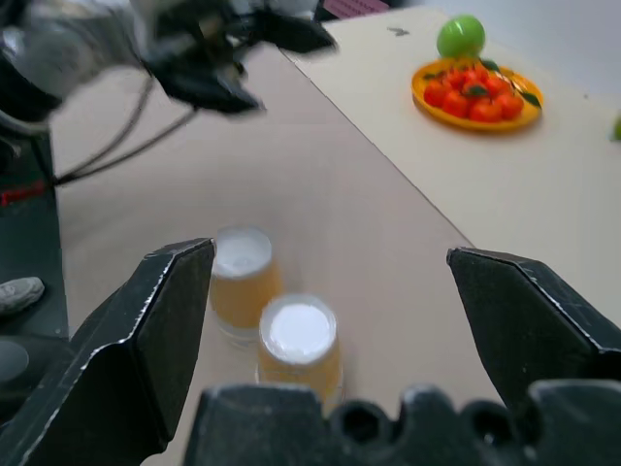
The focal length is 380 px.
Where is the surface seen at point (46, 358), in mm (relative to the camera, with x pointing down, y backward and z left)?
(147, -443, 302)

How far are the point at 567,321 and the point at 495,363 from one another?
24 mm

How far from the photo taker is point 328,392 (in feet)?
0.87

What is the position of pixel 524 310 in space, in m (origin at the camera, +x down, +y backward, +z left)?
(0.015, -0.071, -0.041)

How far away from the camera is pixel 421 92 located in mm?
581

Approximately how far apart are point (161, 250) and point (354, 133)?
1.605 feet

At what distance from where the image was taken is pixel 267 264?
28.6 cm

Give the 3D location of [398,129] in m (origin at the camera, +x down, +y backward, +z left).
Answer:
(-0.144, -0.542, -0.130)

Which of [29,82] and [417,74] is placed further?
[417,74]

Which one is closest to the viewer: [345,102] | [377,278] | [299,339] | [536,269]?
[536,269]

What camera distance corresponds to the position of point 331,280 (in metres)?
0.37

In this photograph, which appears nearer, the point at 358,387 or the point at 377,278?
the point at 358,387

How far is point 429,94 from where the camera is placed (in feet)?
1.84

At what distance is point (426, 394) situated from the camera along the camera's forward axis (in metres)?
0.05

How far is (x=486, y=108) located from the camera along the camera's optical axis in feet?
1.71

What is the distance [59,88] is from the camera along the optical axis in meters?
0.30

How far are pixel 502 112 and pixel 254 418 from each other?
58.2 cm

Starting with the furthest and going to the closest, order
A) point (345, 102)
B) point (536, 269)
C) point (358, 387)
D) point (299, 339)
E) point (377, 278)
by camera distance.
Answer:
point (345, 102) > point (377, 278) > point (358, 387) > point (299, 339) > point (536, 269)

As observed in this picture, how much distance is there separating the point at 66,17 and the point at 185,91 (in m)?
0.11

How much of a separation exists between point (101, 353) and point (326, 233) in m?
0.36

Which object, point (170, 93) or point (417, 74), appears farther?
point (417, 74)

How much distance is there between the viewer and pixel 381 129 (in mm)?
541
